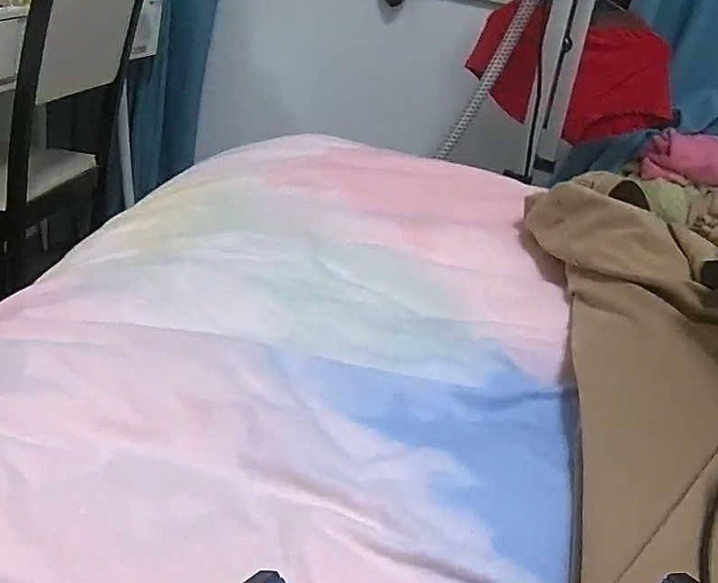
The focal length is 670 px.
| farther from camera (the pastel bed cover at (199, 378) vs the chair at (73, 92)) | the chair |
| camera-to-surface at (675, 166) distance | 132.3 cm |
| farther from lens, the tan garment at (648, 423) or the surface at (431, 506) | the tan garment at (648, 423) |
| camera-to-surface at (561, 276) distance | 48.0 cm |
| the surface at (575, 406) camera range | 34.0 cm |
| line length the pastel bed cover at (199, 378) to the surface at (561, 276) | 28.6 cm |
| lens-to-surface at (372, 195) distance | 54.5 cm |
